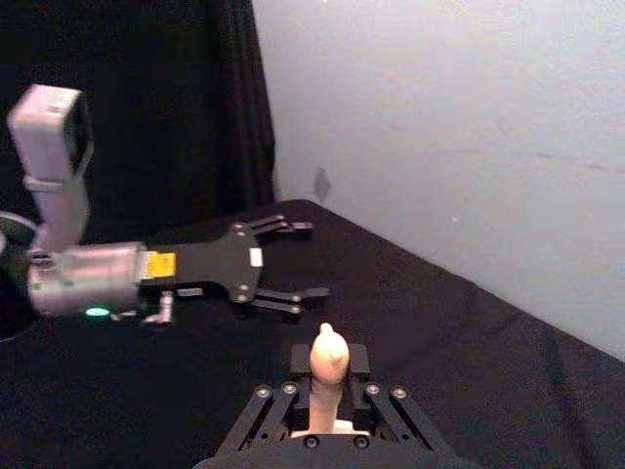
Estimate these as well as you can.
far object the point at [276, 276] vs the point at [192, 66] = point at [192, 66]
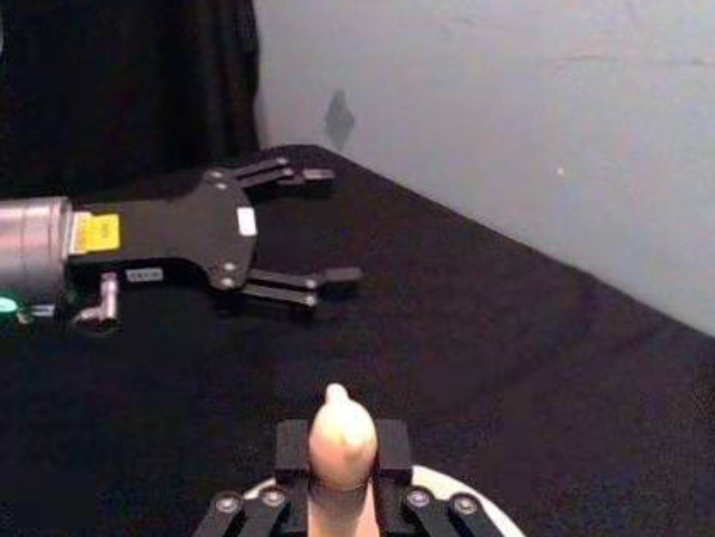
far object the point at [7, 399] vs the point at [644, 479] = point at [7, 399]
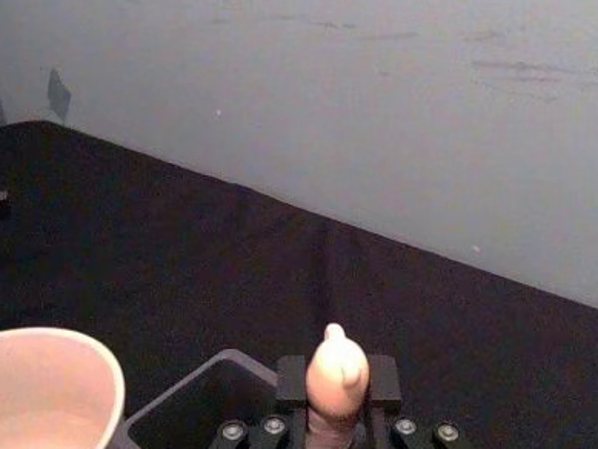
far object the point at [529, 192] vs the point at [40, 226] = point at [40, 226]
